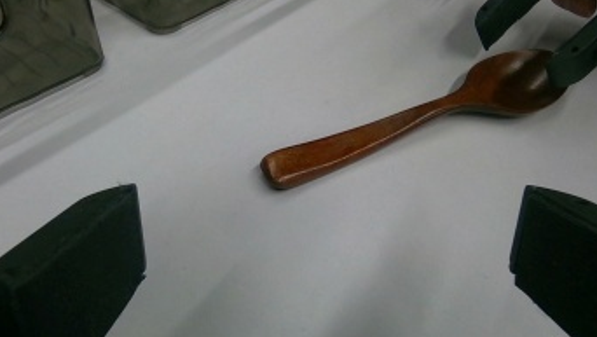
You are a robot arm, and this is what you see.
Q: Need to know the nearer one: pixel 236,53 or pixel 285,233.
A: pixel 285,233
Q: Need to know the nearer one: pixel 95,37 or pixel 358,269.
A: pixel 358,269
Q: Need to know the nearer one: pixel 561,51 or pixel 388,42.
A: pixel 561,51
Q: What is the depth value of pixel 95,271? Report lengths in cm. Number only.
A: 7.0
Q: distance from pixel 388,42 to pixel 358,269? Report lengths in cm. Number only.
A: 15.5
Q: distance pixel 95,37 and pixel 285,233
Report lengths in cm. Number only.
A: 12.3
